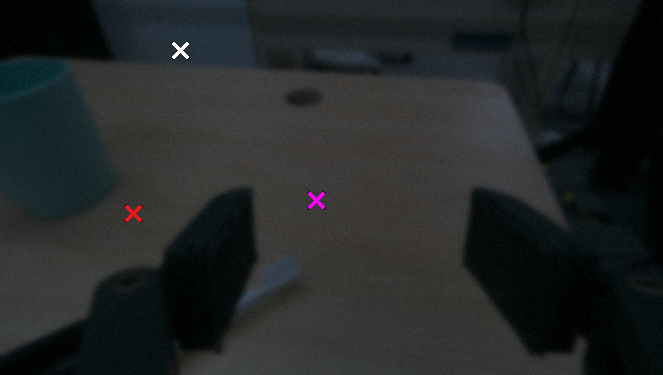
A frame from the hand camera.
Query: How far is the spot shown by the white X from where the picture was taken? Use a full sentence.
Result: In this image, the depth of the spot shown by the white X is roughly 1.512 metres.
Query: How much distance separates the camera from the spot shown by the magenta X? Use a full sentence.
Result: In this image, the depth of the spot shown by the magenta X is roughly 0.273 metres.
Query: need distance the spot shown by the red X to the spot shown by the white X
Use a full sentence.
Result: The 3D distance between the spot shown by the red X and the spot shown by the white X comes to 1.487 metres.
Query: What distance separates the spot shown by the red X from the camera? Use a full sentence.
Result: In this image, the depth of the spot shown by the red X is roughly 0.268 metres.
